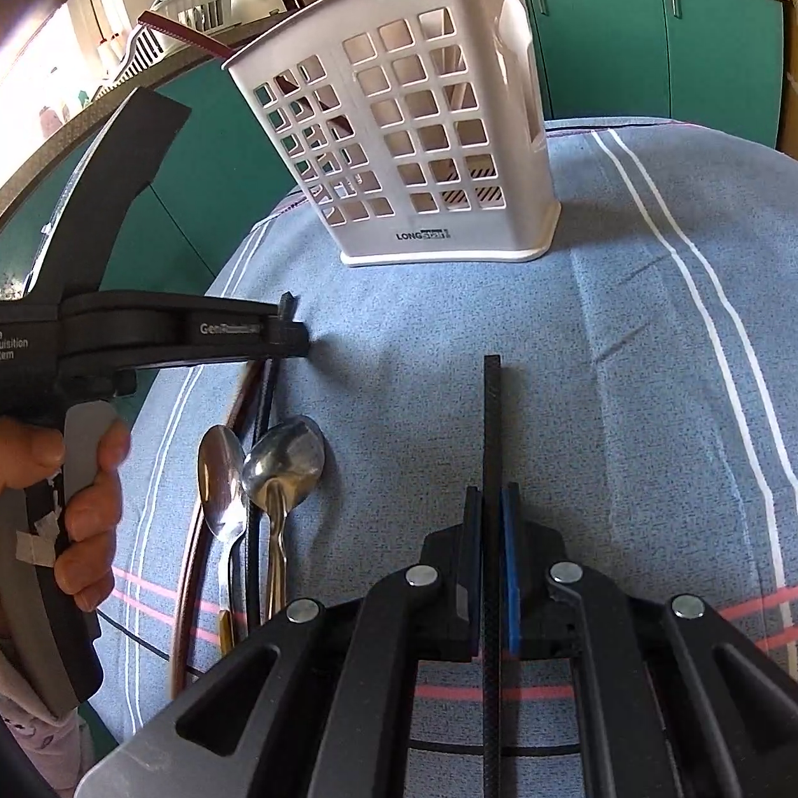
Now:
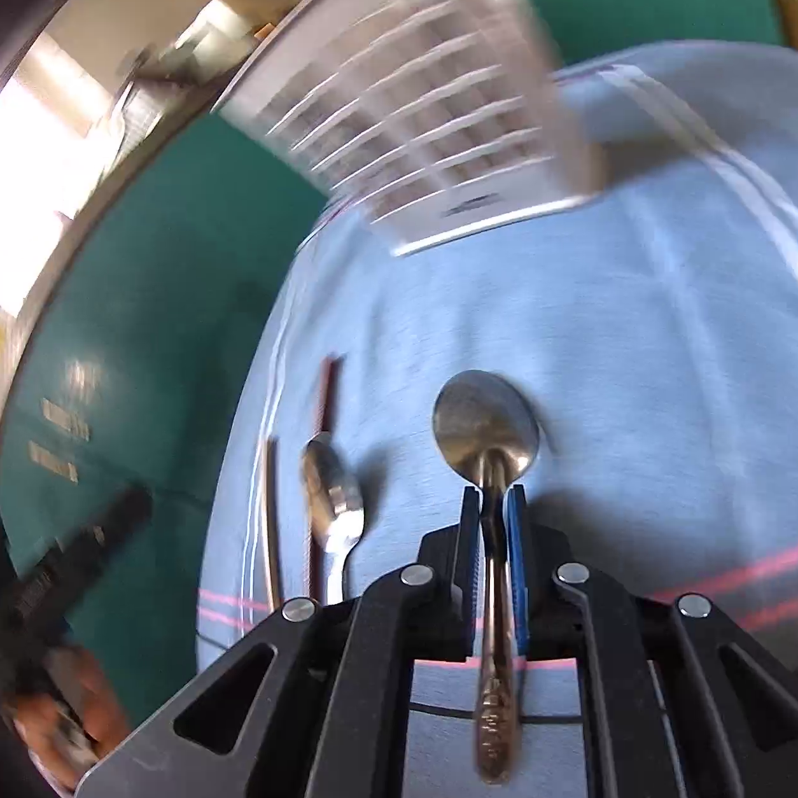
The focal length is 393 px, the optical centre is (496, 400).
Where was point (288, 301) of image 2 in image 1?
[229, 282]
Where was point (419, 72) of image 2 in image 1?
[408, 95]
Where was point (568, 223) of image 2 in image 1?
[508, 274]
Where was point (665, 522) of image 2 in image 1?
hidden
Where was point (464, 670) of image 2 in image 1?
hidden
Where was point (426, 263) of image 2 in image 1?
[366, 280]
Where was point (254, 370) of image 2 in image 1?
hidden
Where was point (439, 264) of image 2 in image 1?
[377, 284]
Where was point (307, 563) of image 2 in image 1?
[195, 549]
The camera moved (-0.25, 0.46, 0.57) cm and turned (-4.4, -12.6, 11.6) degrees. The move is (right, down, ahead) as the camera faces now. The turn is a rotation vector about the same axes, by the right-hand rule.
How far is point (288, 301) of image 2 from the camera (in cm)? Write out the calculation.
In image 1: (229, 282)
Lens distortion: too large to triangulate
Depth ≈ 29.5 cm
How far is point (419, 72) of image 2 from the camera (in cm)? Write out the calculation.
In image 1: (408, 95)
Lens distortion: too large to triangulate
Depth ≈ 11.3 cm
